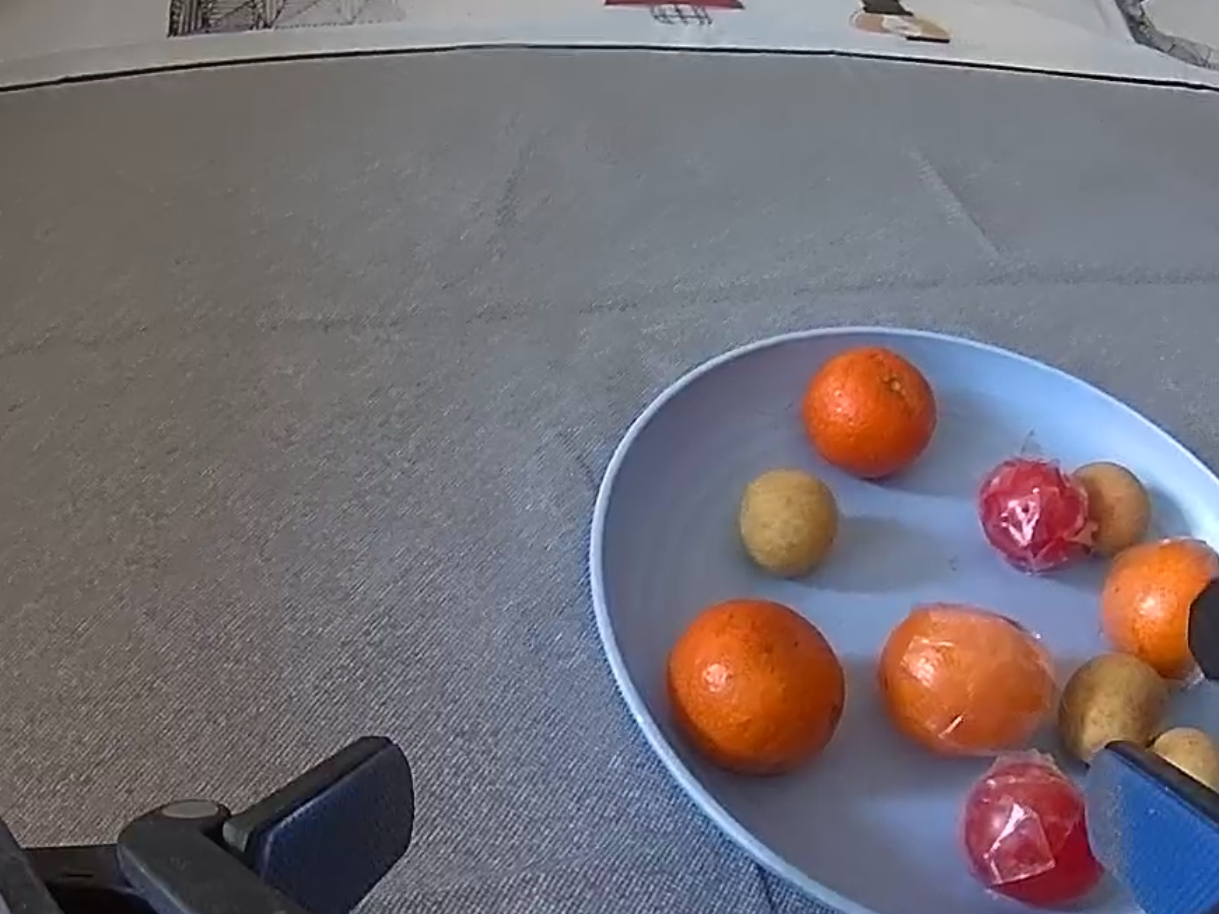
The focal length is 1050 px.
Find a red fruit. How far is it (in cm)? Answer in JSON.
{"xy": [1030, 850], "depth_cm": 20.4}
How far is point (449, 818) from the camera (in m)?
0.206
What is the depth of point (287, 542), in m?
0.247
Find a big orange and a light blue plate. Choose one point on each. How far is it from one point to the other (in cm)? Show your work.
Big orange: pixel (757, 686), depth ≈ 21.0 cm
Light blue plate: pixel (858, 825), depth ≈ 22.1 cm
Difference across the image ≈ 4.0 cm
Depth difference = 22.1 − 21.0 = 1.1 cm
Total distance = √(difference across the image² + depth difference²) = √(4.0² + 1.1²) = 4.1 cm
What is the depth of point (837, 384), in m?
0.290
